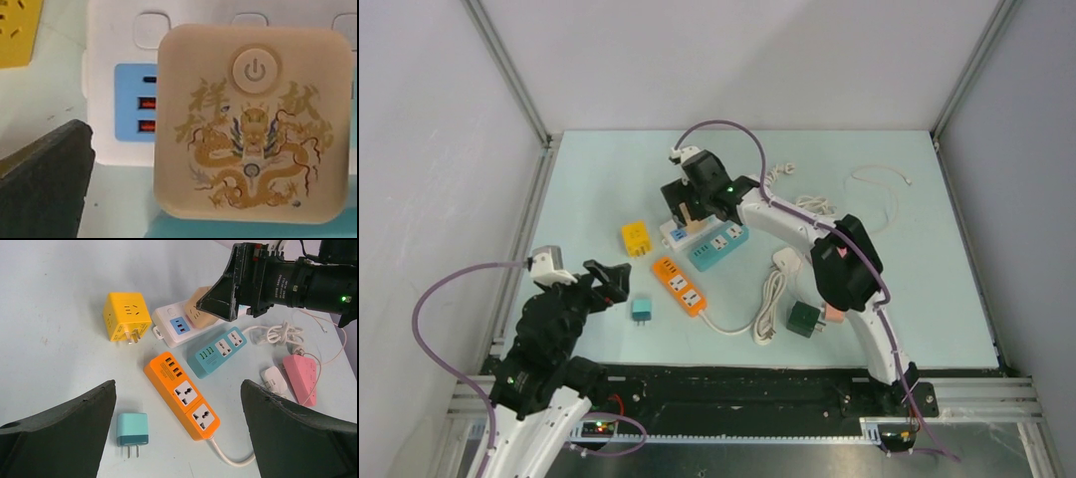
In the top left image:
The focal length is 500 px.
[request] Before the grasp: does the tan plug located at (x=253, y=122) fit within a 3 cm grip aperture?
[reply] nope
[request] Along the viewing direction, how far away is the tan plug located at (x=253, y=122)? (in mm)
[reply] 141 mm
